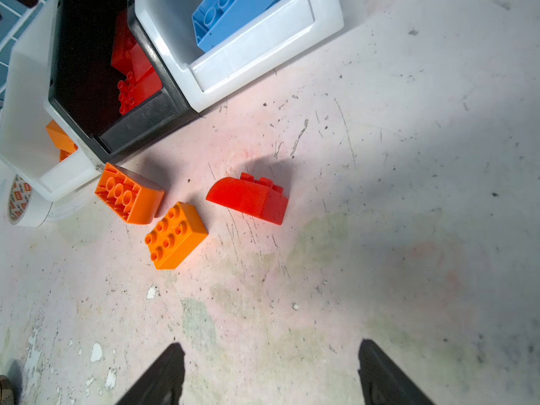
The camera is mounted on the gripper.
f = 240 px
Hey, how wide's the red brick at pixel x=248, y=198? -> Around 2.2cm
What would a ruler say the red brick at pixel x=248, y=198 is, lengthwise? -> Around 5.3cm
Tell me the distance between the camera and the table at pixel x=401, y=251. -> Around 13.8cm
distance from the table at pixel x=401, y=251 to the red brick at pixel x=248, y=198? -> Around 9.5cm
